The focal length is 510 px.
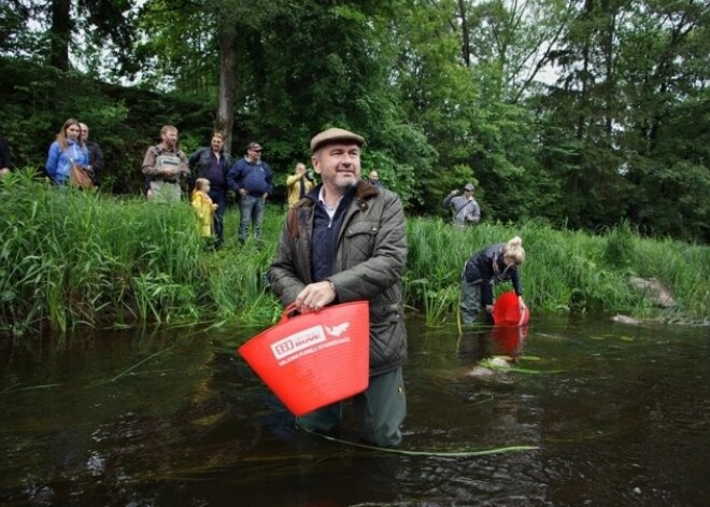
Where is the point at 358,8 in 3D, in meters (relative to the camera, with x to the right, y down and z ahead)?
(0.09, -5.64, 11.65)

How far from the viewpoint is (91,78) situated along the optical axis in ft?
36.6

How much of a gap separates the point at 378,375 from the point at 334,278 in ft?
1.84

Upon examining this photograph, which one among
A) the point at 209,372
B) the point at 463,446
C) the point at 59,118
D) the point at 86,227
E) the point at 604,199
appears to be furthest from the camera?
the point at 604,199

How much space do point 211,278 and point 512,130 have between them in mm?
17821

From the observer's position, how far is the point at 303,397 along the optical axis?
225 centimetres

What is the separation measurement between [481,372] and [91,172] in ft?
18.2

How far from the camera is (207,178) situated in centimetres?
781

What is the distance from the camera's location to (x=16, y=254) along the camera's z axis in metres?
4.99

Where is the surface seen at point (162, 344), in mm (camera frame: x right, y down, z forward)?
(-1840, 876, 4859)

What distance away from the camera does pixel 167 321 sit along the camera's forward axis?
18.3 feet

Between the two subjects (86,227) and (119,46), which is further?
(119,46)

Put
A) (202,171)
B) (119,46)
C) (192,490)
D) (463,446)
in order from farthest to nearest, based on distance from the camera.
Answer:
1. (119,46)
2. (202,171)
3. (463,446)
4. (192,490)

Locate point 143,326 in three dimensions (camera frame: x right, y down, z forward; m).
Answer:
(-2.27, 0.79, 5.45)

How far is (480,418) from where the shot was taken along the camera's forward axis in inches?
134

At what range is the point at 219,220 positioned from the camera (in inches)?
305

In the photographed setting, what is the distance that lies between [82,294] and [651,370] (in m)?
5.66

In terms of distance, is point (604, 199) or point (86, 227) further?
point (604, 199)

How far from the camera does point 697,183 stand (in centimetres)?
2139

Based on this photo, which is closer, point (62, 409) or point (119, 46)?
point (62, 409)

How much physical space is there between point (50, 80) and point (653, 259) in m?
13.0

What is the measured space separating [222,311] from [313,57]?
7586 mm

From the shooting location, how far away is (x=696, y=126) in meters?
23.0
